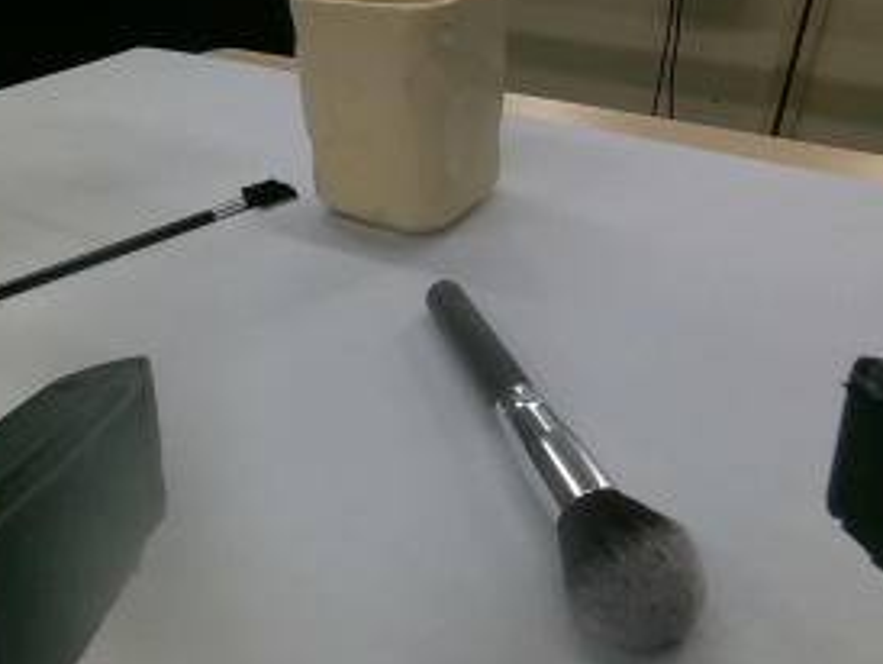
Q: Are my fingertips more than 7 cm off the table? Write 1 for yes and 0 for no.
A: 1.
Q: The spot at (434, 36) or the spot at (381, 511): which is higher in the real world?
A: The spot at (434, 36).
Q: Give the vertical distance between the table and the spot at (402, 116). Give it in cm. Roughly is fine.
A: Around 6 cm.
